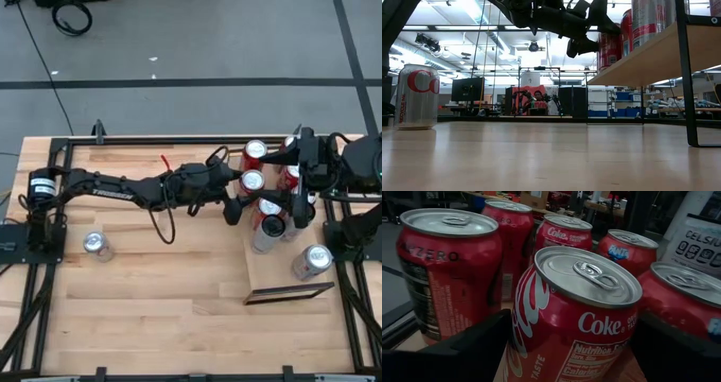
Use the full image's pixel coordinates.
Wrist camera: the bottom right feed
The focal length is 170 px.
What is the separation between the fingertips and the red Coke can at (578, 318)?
4.0 centimeters
